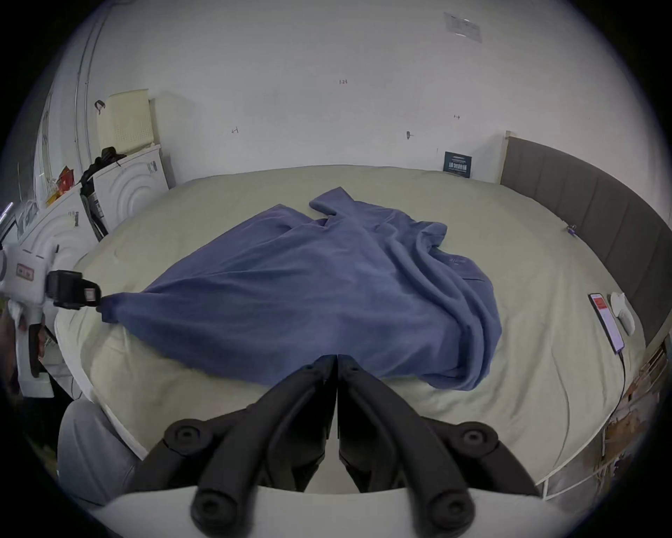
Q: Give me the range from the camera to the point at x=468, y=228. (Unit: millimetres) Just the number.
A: 367
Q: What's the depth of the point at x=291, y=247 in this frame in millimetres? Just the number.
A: 277
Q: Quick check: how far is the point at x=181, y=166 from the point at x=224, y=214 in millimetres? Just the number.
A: 1167
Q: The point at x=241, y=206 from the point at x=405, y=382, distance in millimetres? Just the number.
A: 541
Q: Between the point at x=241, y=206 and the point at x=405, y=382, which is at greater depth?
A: point at x=241, y=206
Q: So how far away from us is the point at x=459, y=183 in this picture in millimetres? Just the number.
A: 693
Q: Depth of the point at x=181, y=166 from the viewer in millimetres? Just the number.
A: 1019
